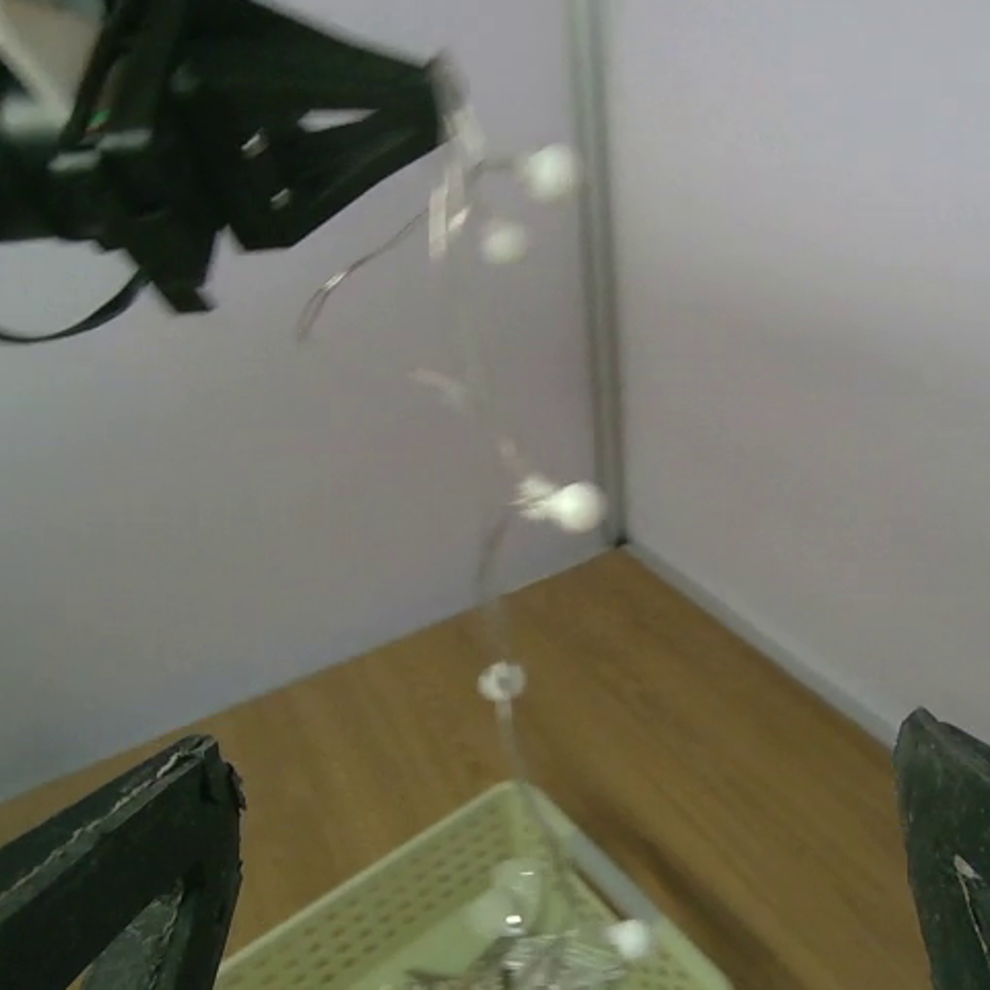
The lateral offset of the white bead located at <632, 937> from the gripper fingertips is 39 millimeters right.
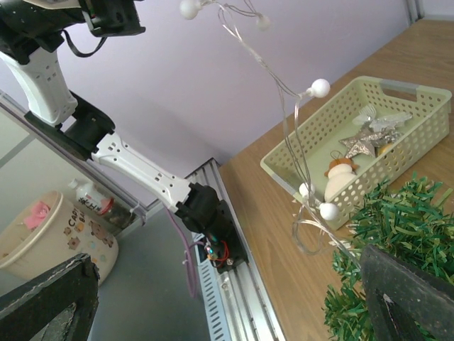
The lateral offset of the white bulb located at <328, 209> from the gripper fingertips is 158 millimeters right.
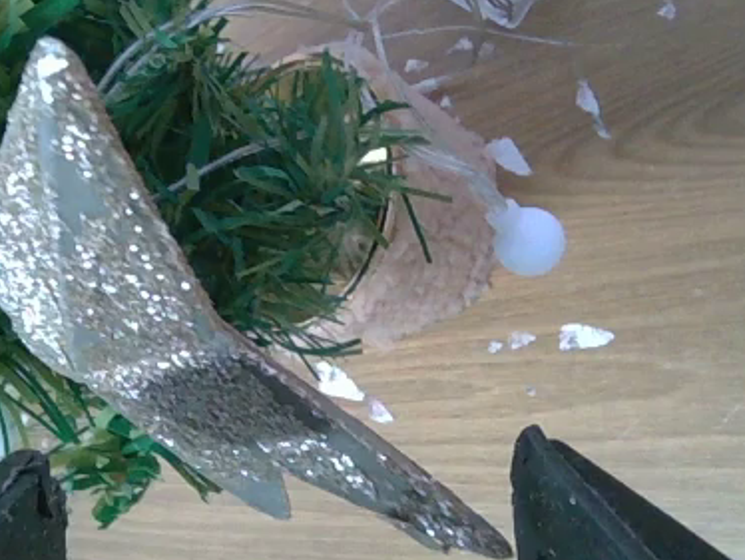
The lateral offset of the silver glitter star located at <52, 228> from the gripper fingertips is 24 millimeters left.
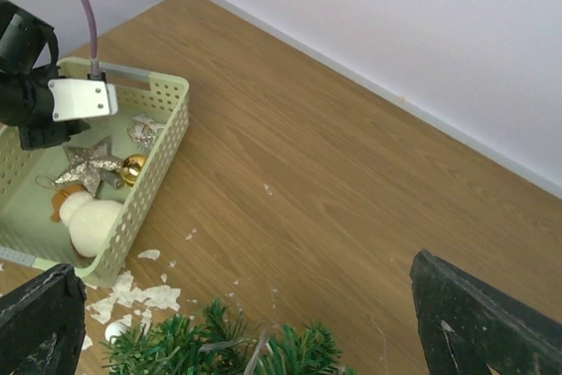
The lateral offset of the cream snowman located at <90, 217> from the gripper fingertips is 195 millimeters left.
